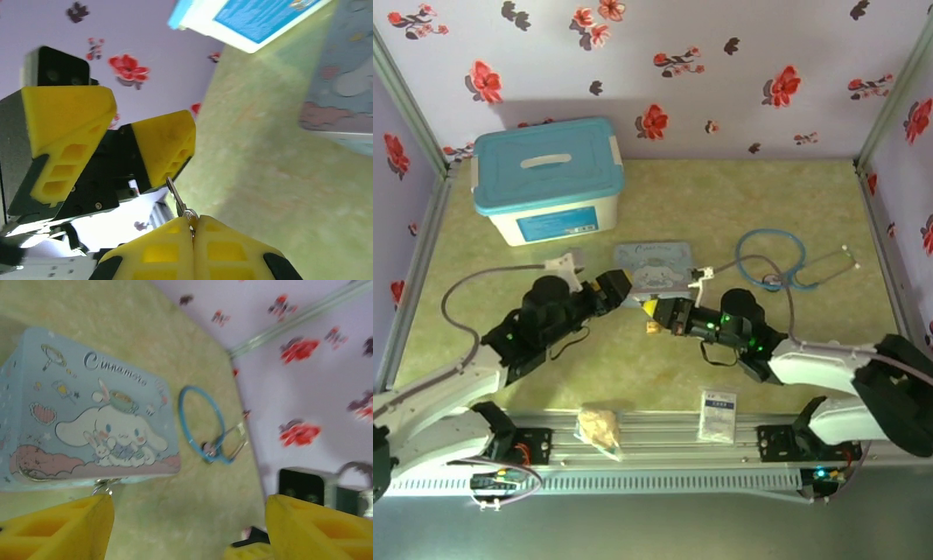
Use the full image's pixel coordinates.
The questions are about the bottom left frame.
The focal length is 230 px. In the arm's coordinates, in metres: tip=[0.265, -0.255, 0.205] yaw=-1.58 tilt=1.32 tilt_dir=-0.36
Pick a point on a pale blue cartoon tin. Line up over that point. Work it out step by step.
Pale blue cartoon tin: pixel (87, 414)
Going straight down, the gripper lands at: (6, 535)
Gap right in the picture ≈ -0.003 m
Gap up in the picture ≈ 0.090 m
Picture right, in the arm's axes = (cos(yaw), sin(yaw)) = (cos(-1.58), sin(-1.58)) = (-0.009, -1.000)
Picture up, in the arm's axes = (-sin(yaw), cos(yaw)) = (1.000, -0.009)
Move = gap right * picture right + gap up * picture up = -0.003 * (-0.009, -1.000) + 0.090 * (1.000, -0.009) = (0.090, 0.002) m
New position = tip + move = (0.265, -0.255) + (0.090, 0.002) = (0.355, -0.253) m
Distance to move = sqrt(0.090^2 + 0.002^2) = 0.090 m
Lined up before the move (within 0.02 m)? 0.090 >= 0.02, so no
